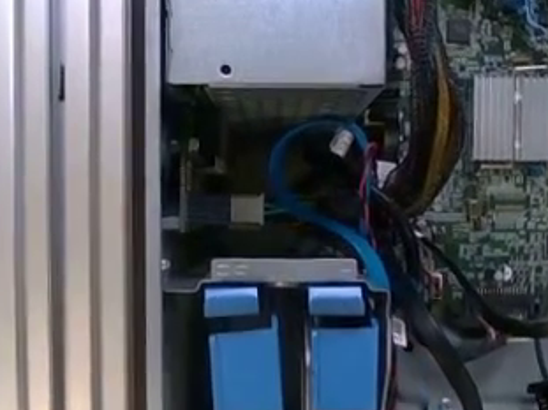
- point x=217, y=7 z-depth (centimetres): 20.0
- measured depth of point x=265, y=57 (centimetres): 20.0
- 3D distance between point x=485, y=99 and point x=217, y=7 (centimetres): 18.1
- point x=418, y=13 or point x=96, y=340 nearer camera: point x=418, y=13
